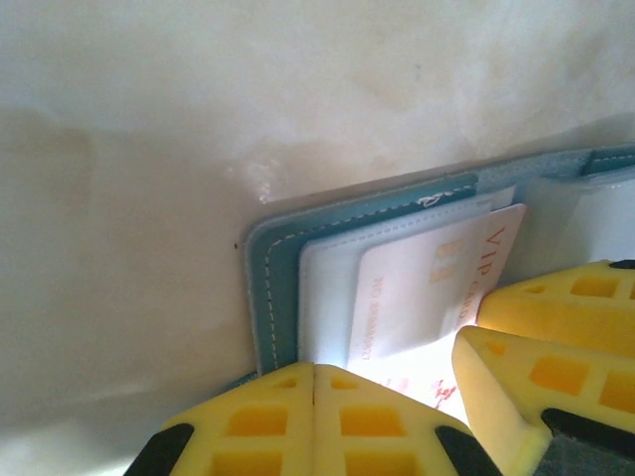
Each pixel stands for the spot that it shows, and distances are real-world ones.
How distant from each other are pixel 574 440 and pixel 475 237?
0.05 metres

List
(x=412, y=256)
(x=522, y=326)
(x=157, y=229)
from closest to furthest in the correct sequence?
(x=157, y=229) → (x=412, y=256) → (x=522, y=326)

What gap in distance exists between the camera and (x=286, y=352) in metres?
0.09

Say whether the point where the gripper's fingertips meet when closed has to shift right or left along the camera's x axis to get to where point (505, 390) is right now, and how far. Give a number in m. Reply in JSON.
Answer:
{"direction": "right", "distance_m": 0.042}

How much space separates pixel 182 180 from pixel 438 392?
4.45 inches

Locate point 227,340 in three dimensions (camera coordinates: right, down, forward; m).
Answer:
(-0.018, 0.022, 0.085)

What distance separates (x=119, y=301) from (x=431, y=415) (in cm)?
5.8

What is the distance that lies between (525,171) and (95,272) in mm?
102

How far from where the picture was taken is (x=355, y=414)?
7.2 centimetres

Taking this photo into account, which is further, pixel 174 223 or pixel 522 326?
pixel 522 326

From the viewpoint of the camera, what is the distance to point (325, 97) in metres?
0.07

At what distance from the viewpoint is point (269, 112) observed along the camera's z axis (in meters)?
0.06

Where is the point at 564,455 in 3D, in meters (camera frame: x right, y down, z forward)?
(0.048, 0.040, 0.072)

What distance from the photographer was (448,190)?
0.09m

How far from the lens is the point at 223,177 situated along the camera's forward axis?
66mm

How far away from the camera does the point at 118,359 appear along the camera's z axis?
2.93 inches

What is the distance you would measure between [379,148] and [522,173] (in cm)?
4.7

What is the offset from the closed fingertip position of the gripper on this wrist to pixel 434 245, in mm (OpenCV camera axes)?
(29, -33, 1)

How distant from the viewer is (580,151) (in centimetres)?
11.2

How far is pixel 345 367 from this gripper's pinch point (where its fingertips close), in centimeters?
1.0

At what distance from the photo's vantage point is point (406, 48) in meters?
0.07

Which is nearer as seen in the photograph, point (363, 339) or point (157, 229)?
point (157, 229)

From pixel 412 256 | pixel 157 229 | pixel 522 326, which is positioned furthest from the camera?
pixel 522 326

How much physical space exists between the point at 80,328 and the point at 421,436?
6.0 centimetres

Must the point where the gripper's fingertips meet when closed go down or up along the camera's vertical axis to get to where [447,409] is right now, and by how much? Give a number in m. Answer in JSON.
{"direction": "down", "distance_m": 0.028}

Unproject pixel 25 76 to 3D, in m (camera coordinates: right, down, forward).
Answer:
(-0.035, -0.020, 0.047)

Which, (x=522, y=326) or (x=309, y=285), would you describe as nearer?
(x=309, y=285)
